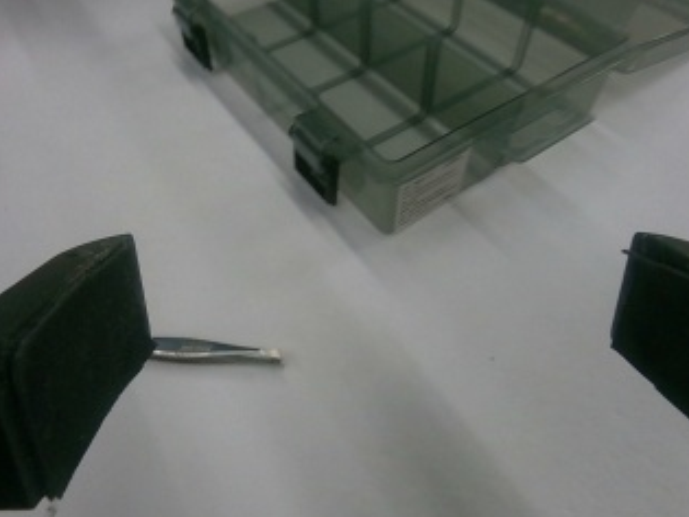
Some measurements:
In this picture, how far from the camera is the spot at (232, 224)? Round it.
The spot at (232, 224) sits about 20 cm away.
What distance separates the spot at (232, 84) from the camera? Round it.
Approximately 25 cm.
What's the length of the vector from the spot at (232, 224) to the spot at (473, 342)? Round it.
It's about 10 cm.
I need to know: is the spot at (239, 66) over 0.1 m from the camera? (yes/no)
yes
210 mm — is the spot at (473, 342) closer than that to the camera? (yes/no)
yes
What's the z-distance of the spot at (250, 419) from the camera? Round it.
15 cm, roughly.
